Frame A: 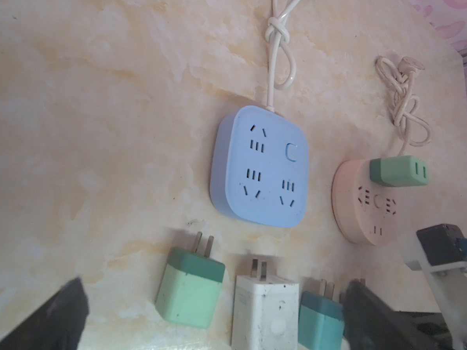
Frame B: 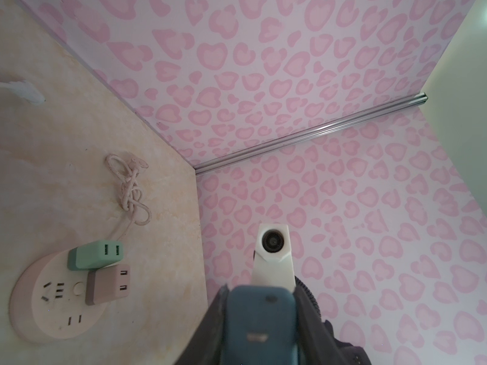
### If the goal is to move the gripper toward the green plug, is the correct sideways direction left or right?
left

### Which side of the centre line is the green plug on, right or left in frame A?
right

